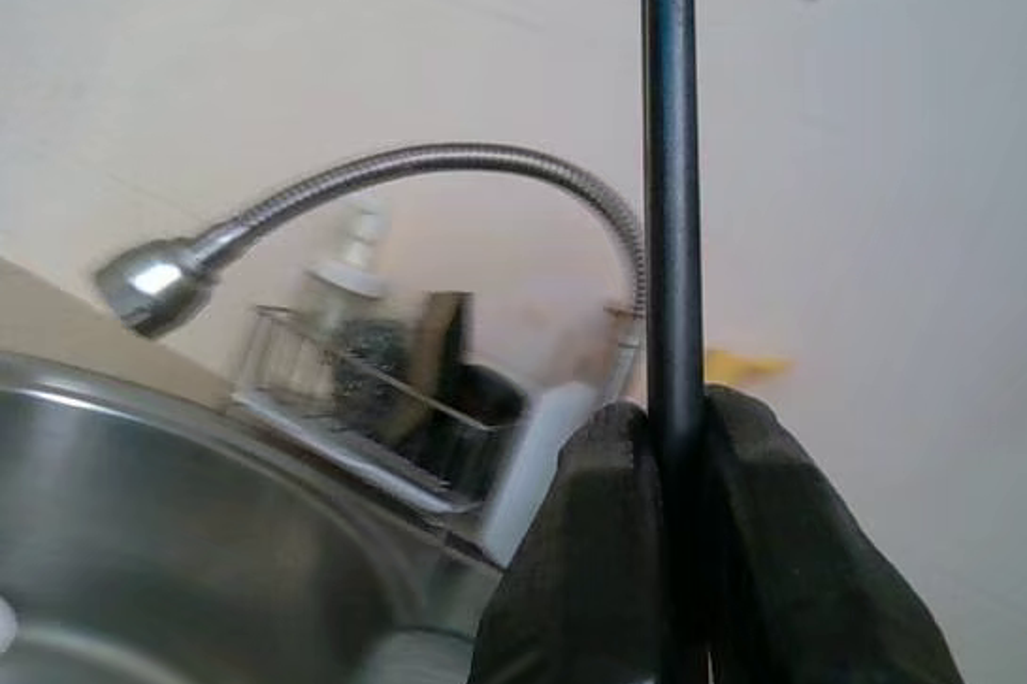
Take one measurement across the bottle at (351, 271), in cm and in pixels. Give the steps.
Physical span ≈ 9.9 cm
Opposite edges: (315, 334), (383, 219)
Span in pixels = √((383 − 315)² + (334 − 219)²) = 134 px
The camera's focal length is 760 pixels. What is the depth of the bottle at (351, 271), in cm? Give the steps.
Depth = focal length × physical span / span in pixels = 760 × 9.9 / 134 = 56.1 cm
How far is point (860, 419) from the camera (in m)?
0.50
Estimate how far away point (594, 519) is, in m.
0.07
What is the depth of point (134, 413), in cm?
51.6
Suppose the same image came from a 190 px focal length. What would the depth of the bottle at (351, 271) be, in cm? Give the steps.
Depth = focal length × physical span / span in pixels = 190 × 9.9 / 134 = 14.0 cm
